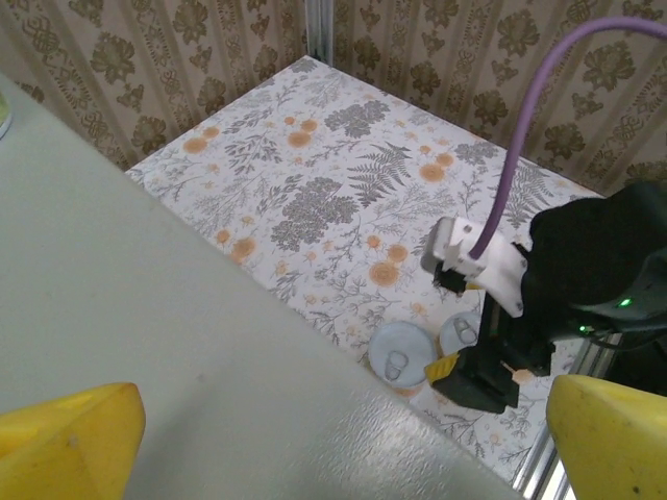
Does the spot at (x=554, y=249) sit beyond the 130 millimeters mark from the camera? (Y/N)
Answer: Y.
Give me the direct distance from the spot at (x=105, y=432) to the spot at (x=439, y=454). Report lengths in millimetres. Roughly is fine.
Answer: Approximately 90 millimeters.
Distance of the spot at (x=439, y=454) from the lens, in millimetres? Roughly is fine.
Answer: Approximately 121 millimeters.
